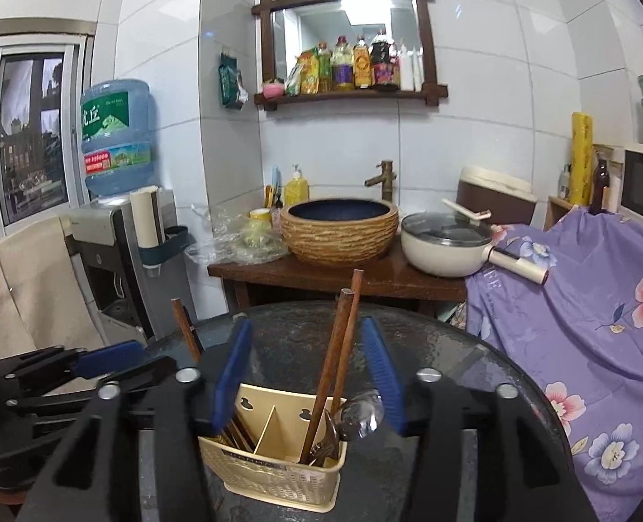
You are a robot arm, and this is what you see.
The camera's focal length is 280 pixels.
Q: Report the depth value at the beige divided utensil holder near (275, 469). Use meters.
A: 0.169m from the camera.
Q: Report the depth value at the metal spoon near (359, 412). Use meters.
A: 0.188m from the camera.
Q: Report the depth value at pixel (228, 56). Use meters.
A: 0.770m from the camera.
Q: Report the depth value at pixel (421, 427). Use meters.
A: 0.065m from the camera.
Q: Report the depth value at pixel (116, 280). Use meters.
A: 0.761m from the camera.
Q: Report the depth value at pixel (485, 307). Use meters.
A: 0.643m from the camera.
